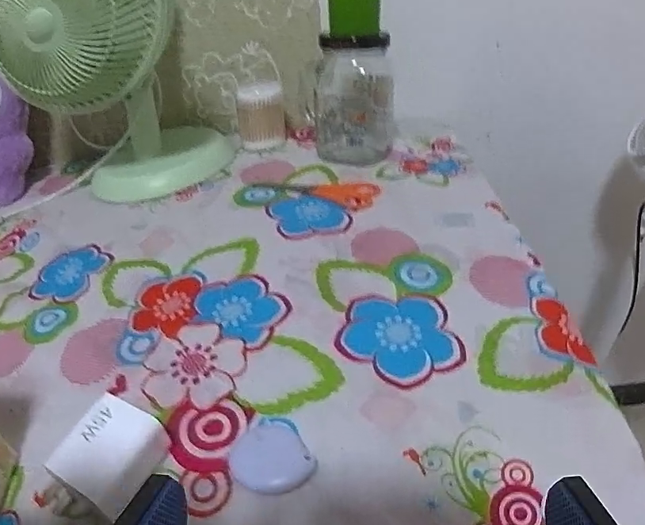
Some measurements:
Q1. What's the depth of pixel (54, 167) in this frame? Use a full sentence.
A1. The camera is separated from pixel (54, 167) by 61.6 centimeters.

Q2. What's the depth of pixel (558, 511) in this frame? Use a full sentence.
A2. The camera is separated from pixel (558, 511) by 9.2 centimeters.

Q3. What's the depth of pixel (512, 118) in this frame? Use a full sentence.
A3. The camera is separated from pixel (512, 118) by 63.3 centimeters.

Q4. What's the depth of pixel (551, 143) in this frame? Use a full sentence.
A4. The camera is separated from pixel (551, 143) by 65.0 centimeters.

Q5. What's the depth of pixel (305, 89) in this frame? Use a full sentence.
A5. The camera is separated from pixel (305, 89) by 60.9 centimeters.

